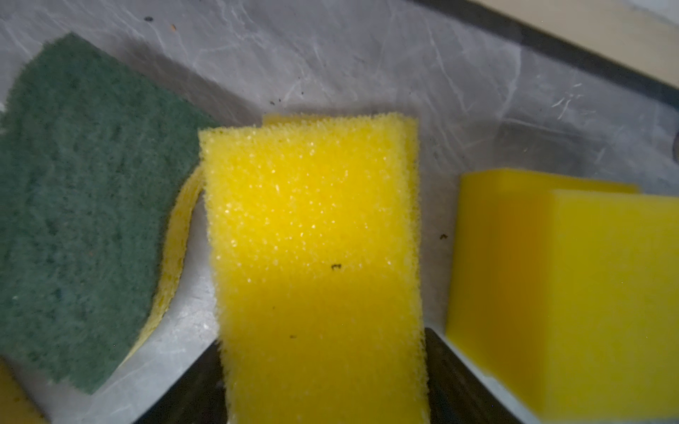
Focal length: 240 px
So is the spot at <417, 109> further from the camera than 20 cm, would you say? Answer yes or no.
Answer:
no
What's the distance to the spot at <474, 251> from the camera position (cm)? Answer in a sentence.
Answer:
The range from the camera to the spot at <474, 251> is 11.1 cm.
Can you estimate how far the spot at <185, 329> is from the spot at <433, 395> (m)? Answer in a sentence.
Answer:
The straight-line distance between the spot at <433, 395> and the spot at <185, 329> is 0.111 m.
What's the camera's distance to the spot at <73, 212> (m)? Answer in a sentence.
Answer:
Looking through the camera, the spot at <73, 212> is about 0.089 m away.
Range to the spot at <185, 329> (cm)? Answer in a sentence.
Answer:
The spot at <185, 329> sits 11.6 cm from the camera.
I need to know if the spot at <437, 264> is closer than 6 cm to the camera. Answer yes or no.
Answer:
no
